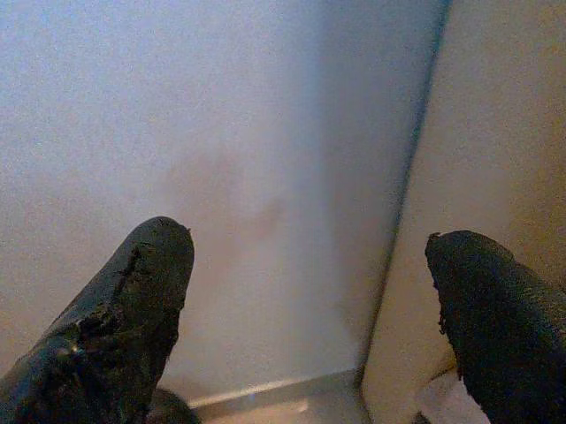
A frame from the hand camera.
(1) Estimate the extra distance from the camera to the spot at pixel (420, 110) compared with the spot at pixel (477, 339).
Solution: 10.5 inches.
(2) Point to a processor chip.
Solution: No processor chip in this image.
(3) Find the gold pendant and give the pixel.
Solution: Not in this picture.
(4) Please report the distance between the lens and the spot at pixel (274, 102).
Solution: 12.3 inches.
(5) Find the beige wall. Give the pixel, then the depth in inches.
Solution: (495, 159), 10.1 inches
